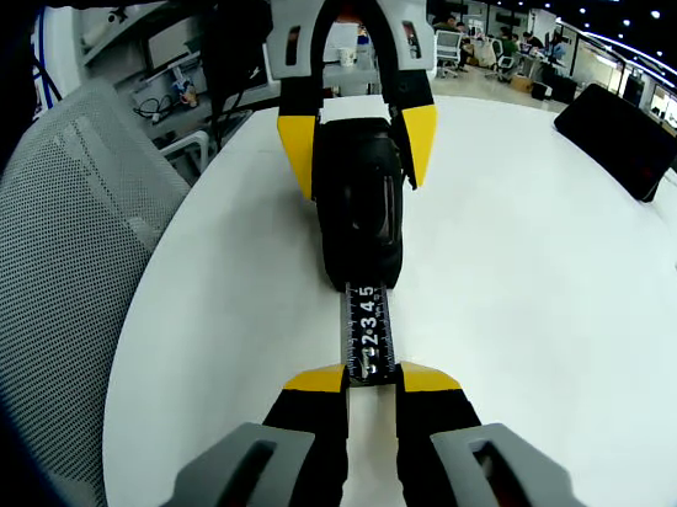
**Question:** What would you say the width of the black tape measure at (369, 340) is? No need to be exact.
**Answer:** Roughly 2 centimeters.

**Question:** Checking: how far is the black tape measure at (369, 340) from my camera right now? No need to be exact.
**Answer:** Roughly 13 centimeters.

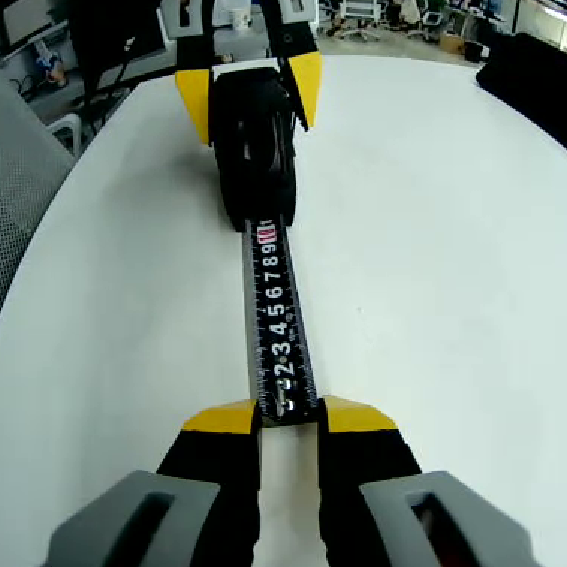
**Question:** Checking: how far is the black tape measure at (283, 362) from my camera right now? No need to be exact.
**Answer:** Roughly 13 centimeters.

